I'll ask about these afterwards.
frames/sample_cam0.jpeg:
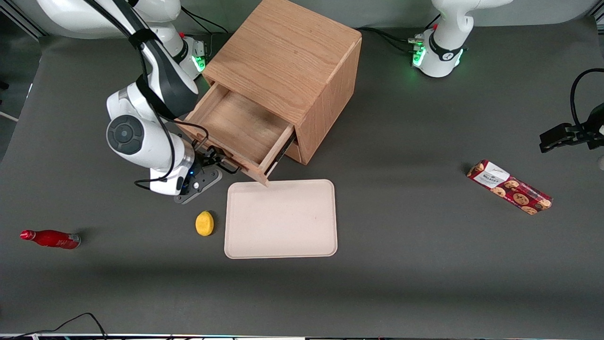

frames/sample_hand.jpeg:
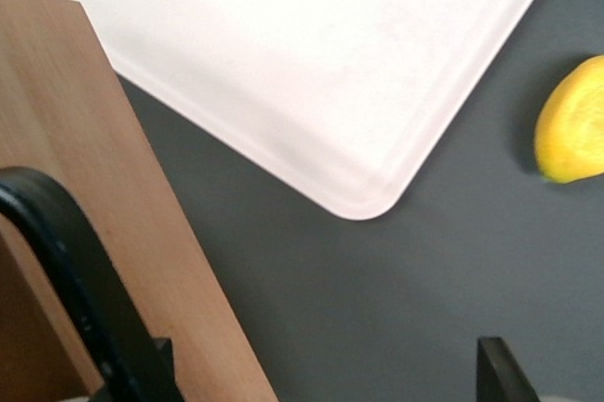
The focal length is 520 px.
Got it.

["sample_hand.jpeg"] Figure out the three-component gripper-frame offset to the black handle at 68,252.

1.9 inches left; 1.7 inches up; 1.9 inches back.

